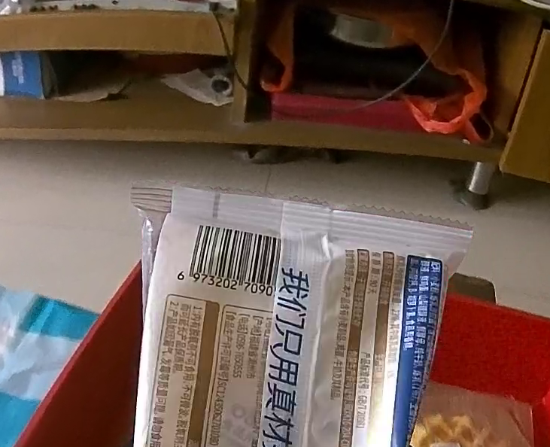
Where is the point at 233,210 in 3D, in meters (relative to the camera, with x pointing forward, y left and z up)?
(0.152, 0.011, 0.004)

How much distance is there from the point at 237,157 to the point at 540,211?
562mm

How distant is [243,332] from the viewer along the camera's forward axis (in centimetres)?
14.0

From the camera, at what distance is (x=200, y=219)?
150 millimetres

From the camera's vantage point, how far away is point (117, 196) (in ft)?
2.959

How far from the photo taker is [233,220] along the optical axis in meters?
0.151

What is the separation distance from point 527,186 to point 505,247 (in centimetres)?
21.5

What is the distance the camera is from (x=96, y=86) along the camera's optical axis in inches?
36.93

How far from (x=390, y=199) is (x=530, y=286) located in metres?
0.275

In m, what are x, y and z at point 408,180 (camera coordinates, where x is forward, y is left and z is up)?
(0.988, -0.237, 0.080)

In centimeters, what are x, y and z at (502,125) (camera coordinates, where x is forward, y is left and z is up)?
(82.8, -35.2, 16.5)

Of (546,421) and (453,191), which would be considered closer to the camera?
(546,421)

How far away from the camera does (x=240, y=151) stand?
998 mm

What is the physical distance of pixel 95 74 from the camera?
0.965 metres

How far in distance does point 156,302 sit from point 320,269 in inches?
1.73

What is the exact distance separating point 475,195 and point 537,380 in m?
0.647

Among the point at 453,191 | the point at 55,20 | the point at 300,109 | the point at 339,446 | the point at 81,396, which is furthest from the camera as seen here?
the point at 453,191

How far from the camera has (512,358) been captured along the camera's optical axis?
33.2cm

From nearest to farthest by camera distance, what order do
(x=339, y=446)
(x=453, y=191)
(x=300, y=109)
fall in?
(x=339, y=446)
(x=300, y=109)
(x=453, y=191)

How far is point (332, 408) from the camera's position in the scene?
13.6 cm

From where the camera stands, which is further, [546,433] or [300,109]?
[300,109]

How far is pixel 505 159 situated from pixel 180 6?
0.515 m

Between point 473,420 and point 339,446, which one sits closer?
point 339,446
